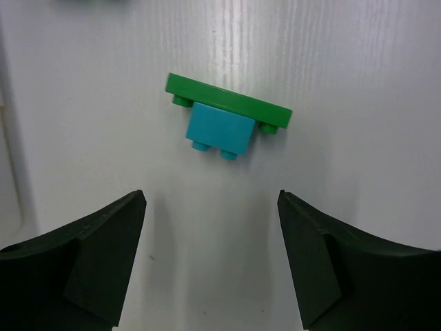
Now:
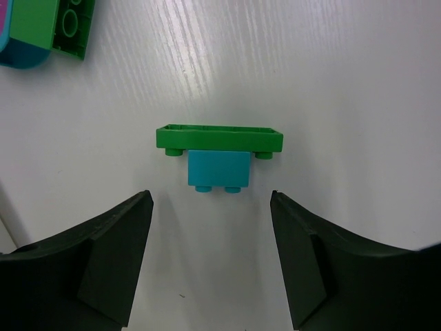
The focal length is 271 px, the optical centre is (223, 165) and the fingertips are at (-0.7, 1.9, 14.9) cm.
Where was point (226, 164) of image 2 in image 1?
[228, 126]
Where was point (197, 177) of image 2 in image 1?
[196, 132]
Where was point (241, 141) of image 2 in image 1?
[247, 106]
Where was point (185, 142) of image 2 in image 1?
[193, 92]
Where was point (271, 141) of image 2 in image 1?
[278, 114]
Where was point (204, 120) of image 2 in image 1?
[221, 85]
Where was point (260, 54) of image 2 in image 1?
[292, 34]
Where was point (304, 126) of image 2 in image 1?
[318, 117]
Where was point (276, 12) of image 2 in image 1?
out of view
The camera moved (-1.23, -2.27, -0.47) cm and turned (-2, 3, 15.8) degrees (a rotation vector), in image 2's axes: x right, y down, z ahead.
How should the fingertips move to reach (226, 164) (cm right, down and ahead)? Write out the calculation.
Match in image 1: (228, 126)
Lens distortion: small
Corrected for the turn = (228, 126) rotated by (2, -3, -15.8) degrees = (202, 118)
Parallax in y = 118 − 164 = -46 px
Pixels from centre = 118 − 165 = -47 px
Depth = (focal length × move down − pixels from centre × move ahead) ÷ parallax = (271 × (-2.27) − (-47) × (-0.47)) ÷ (-46) = (-615.17 − 22.09) ÷ (-46) = -637.26 ÷ (-46) = 13.9 cm
Right of the camera = (x − centre x) × depth ÷ focal length = (226 − 223) × 13.9 ÷ 271 = 0.2 cm
Down from the camera = (y − centre y) × depth ÷ focal length = (164 − 165) × 13.9 ÷ 271 = -0.1 cm
From the fingertips = (right, down, depth) − fingertips = (0.2, -0.1, 13.9) − (-0.7, 1.9, 14.9) = (0.9, -2.0, -1.0) cm
If I closed now, would that point be between the fingertips? no
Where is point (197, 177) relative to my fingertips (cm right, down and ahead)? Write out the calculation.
Match in image 1: (196, 132)
Lens distortion: small
Corrected for the turn = (196, 132) rotated by (2, -3, -15.8) degrees = (172, 133)
Parallax in y = 133 − 177 = -44 px
Pixels from centre = 133 − 165 = -32 px
Depth = (focal length × move down − pixels from centre × move ahead) ÷ parallax = (271 × (-2.27) − (-32) × (-0.47)) ÷ (-44) = (-615.17 − 15.04) ÷ (-44) = -630.21 ÷ (-44) = 14.3 cm
Right of the camera = (x − centre x) × depth ÷ focal length = (197 − 223) × 14.3 ÷ 271 = -1.4 cm
Down from the camera = (y − centre y) × depth ÷ focal length = (177 − 165) × 14.3 ÷ 271 = 0.6 cm
From the fingertips = (right, down, depth) − fingertips = (-1.4, 0.6, 14.3) − (-0.7, 1.9, 14.9) = (-0.7, -1.3, -0.6) cm
If I closed now, would that point be between the fingertips? maybe
